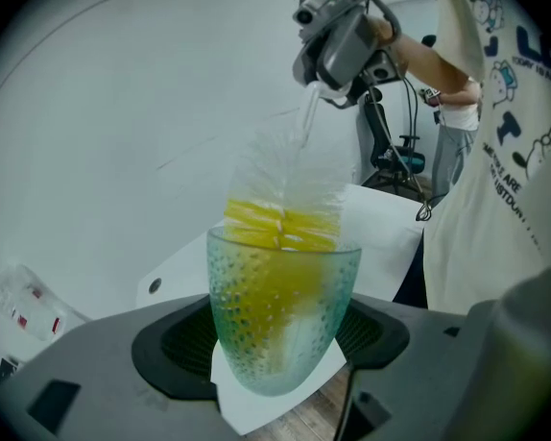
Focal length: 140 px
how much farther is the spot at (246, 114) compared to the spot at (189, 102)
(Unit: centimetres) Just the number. 17.2
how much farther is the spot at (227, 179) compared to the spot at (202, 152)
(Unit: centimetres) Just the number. 11.9
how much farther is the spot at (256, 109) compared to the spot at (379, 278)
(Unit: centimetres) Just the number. 44.6
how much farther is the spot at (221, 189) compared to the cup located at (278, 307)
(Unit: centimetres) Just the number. 68.5
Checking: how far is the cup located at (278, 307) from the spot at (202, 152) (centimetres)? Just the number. 76.1
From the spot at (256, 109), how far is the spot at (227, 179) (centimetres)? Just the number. 42.6
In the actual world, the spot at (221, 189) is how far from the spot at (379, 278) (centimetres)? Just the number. 75.4
